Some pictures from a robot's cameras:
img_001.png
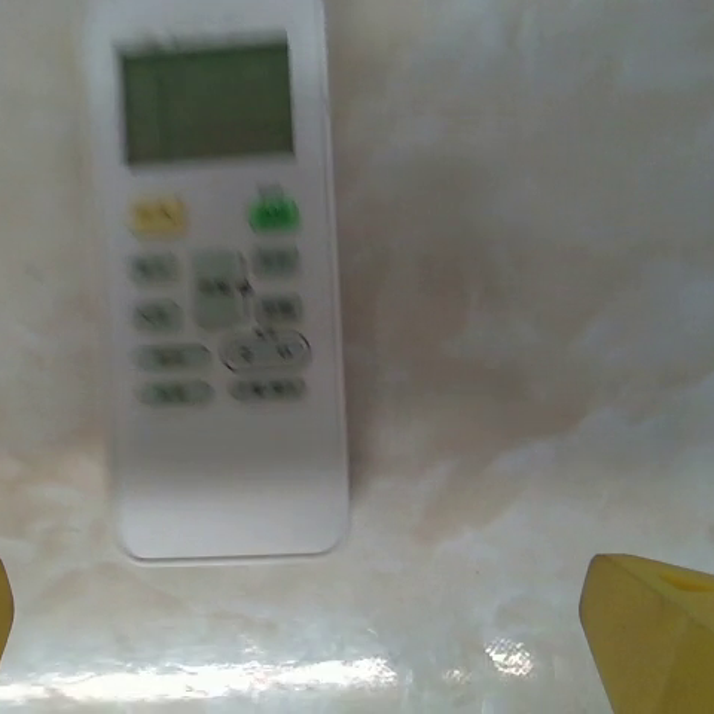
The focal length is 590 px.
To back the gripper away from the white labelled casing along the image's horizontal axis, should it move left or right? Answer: right
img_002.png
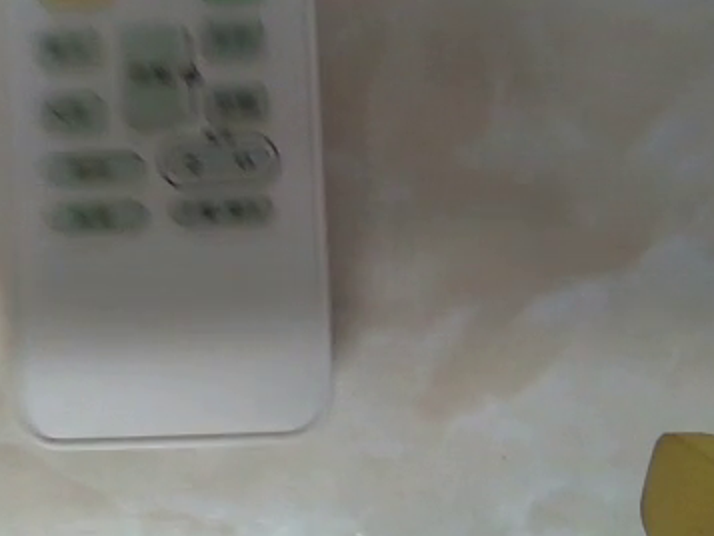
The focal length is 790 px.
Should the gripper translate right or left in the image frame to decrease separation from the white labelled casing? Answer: left
